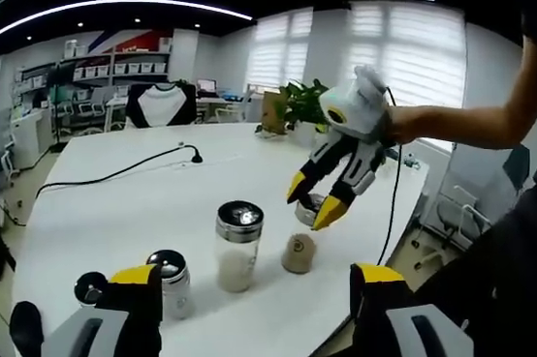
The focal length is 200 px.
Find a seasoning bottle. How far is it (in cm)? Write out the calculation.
Pixel: (238, 218)
Edges: (215, 245), (257, 247)
Apparent size = √((257 - 215)² + (247 - 245)²) = 42 px
True size ≈ 4.8 cm
Depth = focal length · true size / apparent size = 200 · 4.8 / 42 = 22.9 cm
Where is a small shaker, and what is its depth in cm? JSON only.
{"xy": [174, 271], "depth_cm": 17.1}
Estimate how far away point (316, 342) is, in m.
0.184
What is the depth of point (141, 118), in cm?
106.9
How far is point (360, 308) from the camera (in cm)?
7.0
